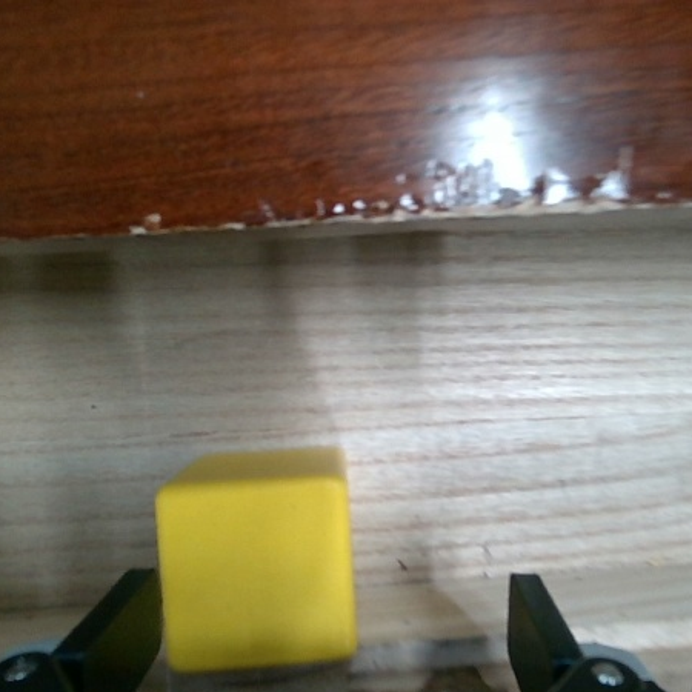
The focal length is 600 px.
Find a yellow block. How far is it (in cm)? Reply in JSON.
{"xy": [256, 558], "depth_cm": 15.1}
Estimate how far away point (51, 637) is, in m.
0.18
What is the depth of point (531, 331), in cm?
20.3
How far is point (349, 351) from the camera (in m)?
0.20
